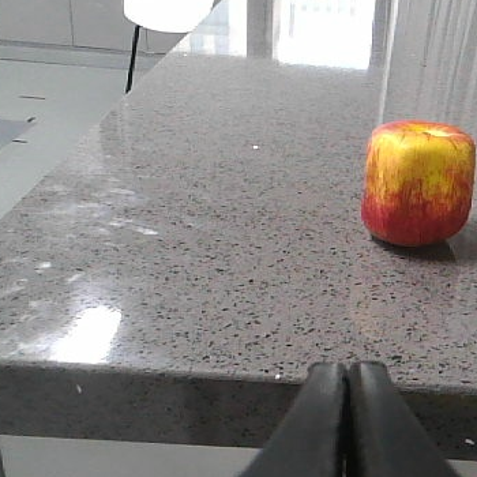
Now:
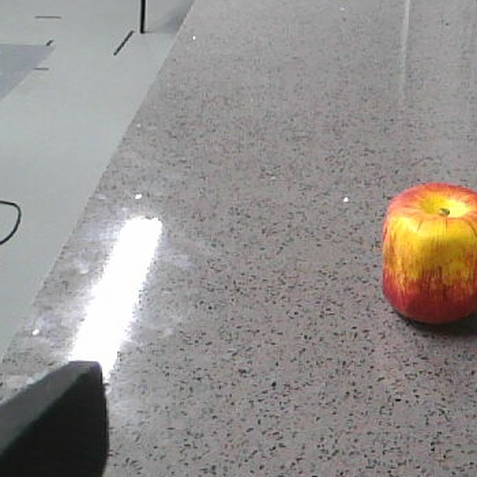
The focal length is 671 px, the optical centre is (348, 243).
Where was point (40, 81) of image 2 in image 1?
[17, 152]
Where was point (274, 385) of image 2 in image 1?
[251, 281]
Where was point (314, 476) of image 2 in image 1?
[288, 344]
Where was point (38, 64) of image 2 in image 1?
[17, 137]
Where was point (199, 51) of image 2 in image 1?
[189, 63]
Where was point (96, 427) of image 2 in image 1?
on the gripper
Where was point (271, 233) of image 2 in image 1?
[254, 182]
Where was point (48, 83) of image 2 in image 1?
[25, 155]
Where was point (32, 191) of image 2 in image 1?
out of view
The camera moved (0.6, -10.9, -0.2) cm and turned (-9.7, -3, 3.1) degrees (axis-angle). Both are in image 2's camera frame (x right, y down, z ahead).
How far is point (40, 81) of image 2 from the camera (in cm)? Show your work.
In image 1: (17, 152)
Lens distortion: small
Without the rotation = (17, 152) rotated by (9.7, 3, -3.1) degrees = (41, 54)
Parallax in y = 54 - 81 = -27 px
Pixels from centre = 54 - 243 = -189 px
Depth = (focal length * move down - pixels from centre * move ahead) / parallax = (671 * (-10.9) - (-189) * (-0.2)) / (-27) = (-7313.9 - 37.8) / (-27) = -7351.7 / (-27) = 272.3 cm
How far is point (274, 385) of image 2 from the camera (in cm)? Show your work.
In image 1: (251, 281)
Lens distortion: small
Without the rotation = (251, 281) rotated by (9.7, 3, -3.1) degrees = (285, 171)
Parallax in y = 171 - 385 = -214 px
Pixels from centre = 171 - 243 = -72 px
Depth = (focal length * move down - pixels from centre * move ahead) / parallax = (671 * (-10.9) - (-72) * (-0.2)) / (-214) = (-7313.9 - 14.4) / (-214) = -7328.3 / (-214) = 34.2 cm
